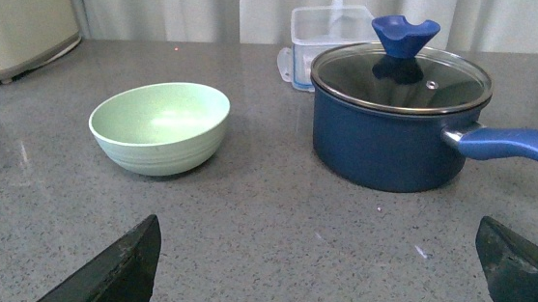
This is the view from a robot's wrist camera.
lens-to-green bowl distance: 43 cm
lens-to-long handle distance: 26 cm
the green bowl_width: 12 cm
